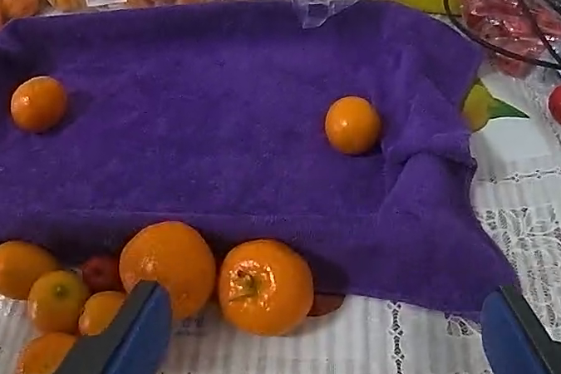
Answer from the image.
- From which side should air be blown at the mandarin at pixel <38, 103> to move it toward the photo's middle, right or left?
- left
- If a scanner bar swept this photo starting at its right side, which would it pass over sooner, the mandarin at pixel <38, 103> or the smaller orange fruit at pixel <351, 124>?
- the smaller orange fruit
